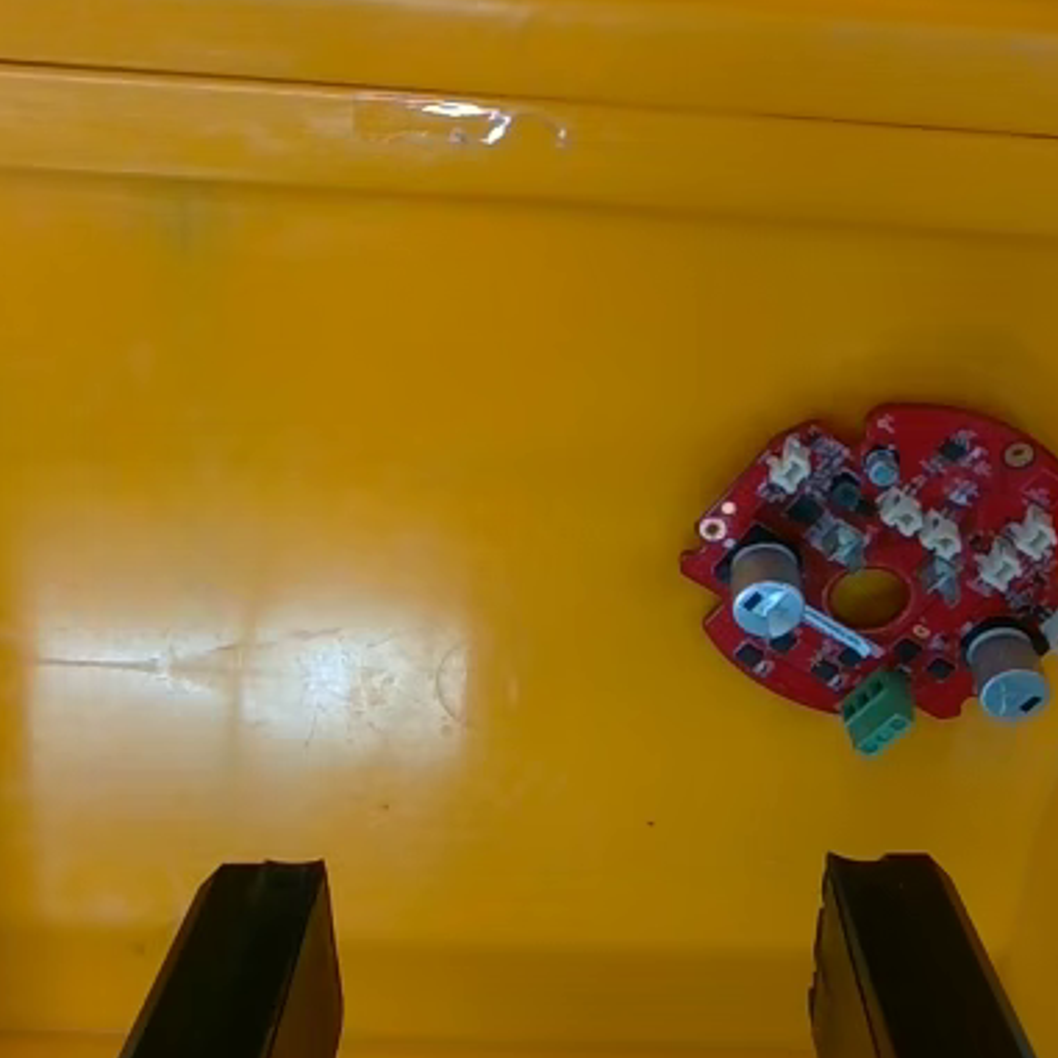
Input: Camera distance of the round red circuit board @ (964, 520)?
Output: 244 mm.
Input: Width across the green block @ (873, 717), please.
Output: 18 mm.
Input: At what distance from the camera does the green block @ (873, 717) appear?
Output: 262 mm.
